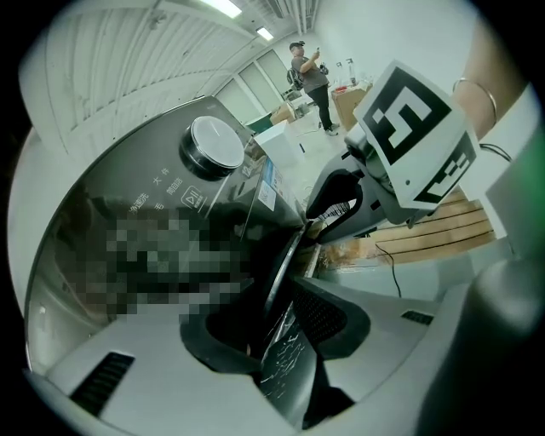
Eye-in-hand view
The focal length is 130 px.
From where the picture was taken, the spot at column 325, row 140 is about 83.1 inches away.
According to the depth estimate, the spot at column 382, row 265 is 23.4 inches from the camera.
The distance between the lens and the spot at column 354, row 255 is 27.1 inches.
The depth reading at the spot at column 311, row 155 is 81.2 inches.
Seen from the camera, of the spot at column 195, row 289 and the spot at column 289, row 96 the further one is the spot at column 289, row 96.
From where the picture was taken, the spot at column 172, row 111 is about 3.3 inches away.
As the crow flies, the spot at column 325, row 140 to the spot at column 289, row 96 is 134.7 inches.
